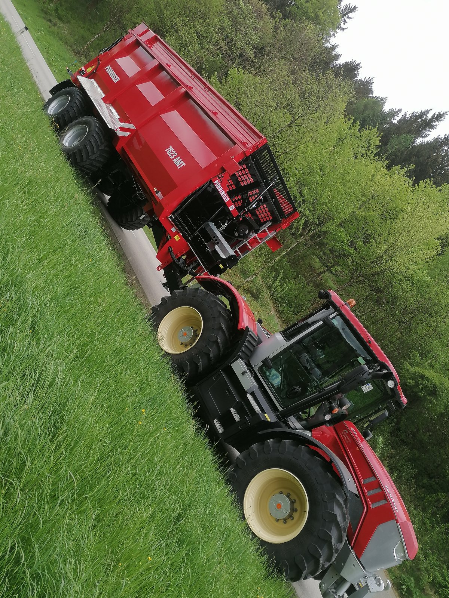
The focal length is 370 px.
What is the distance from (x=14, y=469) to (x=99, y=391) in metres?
0.84

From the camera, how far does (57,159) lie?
5.13m

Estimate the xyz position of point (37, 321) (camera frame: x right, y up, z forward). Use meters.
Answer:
(-1.05, -0.13, 2.06)

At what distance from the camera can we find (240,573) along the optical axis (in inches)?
94.0

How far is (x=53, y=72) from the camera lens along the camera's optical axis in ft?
40.9

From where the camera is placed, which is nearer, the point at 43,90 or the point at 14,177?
the point at 14,177

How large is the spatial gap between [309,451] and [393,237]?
12240 mm

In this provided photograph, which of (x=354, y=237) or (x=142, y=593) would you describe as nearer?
(x=142, y=593)

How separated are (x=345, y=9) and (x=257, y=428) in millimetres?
41420

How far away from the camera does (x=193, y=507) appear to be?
225 cm

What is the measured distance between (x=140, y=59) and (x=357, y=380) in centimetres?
700

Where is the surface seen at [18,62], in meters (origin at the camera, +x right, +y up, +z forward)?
(-4.28, 4.91, 7.62)

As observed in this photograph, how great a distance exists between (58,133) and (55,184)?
3423mm

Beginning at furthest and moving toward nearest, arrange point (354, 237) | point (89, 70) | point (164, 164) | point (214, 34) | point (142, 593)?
1. point (214, 34)
2. point (354, 237)
3. point (89, 70)
4. point (164, 164)
5. point (142, 593)

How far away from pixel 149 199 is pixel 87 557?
216 inches

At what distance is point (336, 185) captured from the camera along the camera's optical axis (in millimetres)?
13641

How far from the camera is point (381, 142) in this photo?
1081 inches

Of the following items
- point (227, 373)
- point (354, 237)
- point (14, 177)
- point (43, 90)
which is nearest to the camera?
point (14, 177)

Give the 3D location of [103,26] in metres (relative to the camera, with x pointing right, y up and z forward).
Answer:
(-6.11, 13.80, 18.55)

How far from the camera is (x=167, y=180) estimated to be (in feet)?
18.4

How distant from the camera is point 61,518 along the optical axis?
1.38 metres

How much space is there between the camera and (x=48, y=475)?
4.69ft

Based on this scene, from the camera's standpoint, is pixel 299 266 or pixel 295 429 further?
pixel 299 266
